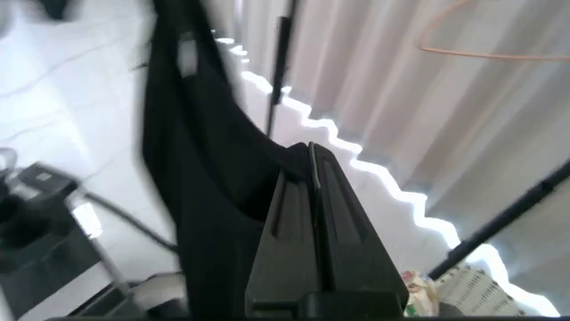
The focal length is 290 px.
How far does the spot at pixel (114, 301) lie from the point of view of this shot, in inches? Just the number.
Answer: 19.1
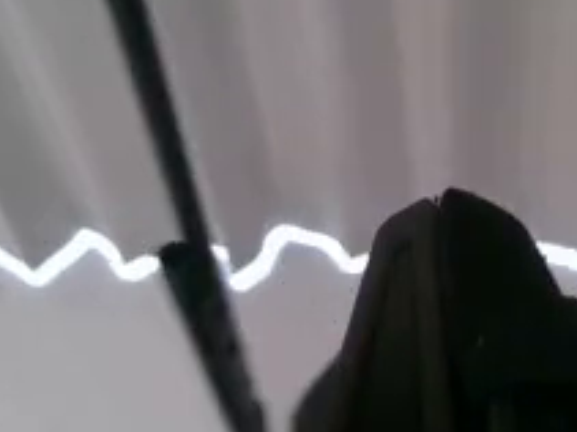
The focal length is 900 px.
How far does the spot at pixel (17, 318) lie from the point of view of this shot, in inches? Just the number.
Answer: 59.9
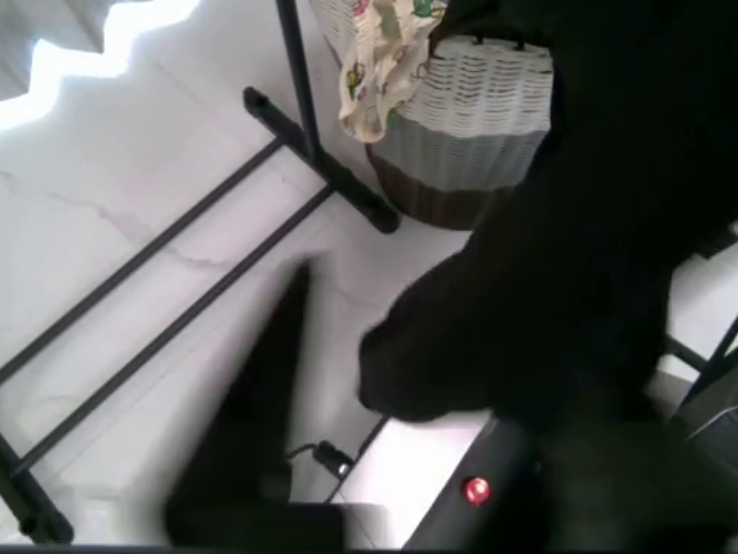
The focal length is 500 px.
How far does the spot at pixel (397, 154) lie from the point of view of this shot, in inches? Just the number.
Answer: 28.2
